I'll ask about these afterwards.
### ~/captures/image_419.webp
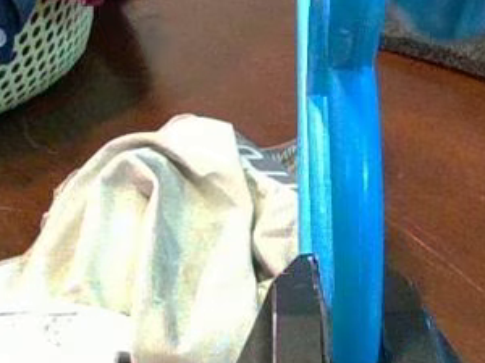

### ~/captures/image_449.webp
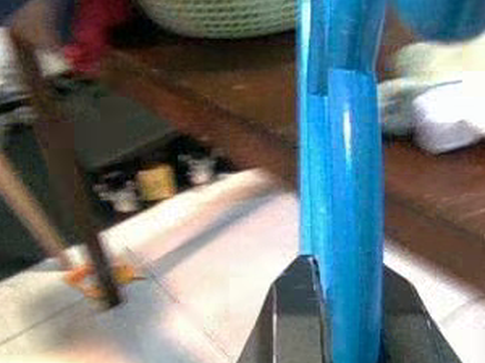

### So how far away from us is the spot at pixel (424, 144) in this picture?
Around 43.3 centimeters

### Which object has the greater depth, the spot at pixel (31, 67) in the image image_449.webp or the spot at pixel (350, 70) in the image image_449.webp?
The spot at pixel (31, 67) in the image image_449.webp

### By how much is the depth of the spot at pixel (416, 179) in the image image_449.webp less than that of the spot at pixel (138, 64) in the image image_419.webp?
11.0 centimeters

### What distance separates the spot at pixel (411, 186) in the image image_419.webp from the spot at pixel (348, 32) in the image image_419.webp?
Around 28.1 centimeters

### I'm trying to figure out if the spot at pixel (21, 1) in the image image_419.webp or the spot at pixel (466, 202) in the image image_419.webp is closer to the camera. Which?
The spot at pixel (466, 202) in the image image_419.webp

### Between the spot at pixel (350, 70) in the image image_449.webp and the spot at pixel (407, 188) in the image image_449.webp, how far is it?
Around 34.2 centimeters

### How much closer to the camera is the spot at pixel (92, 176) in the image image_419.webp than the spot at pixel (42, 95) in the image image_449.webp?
87.1 centimeters

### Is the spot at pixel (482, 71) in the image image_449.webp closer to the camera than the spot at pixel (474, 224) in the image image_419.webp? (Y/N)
N

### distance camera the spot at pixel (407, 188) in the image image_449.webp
Around 41.0 centimeters

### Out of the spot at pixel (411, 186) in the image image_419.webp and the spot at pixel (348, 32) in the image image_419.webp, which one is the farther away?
The spot at pixel (411, 186) in the image image_419.webp

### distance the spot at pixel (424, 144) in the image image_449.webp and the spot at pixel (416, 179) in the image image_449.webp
Around 3.2 centimeters

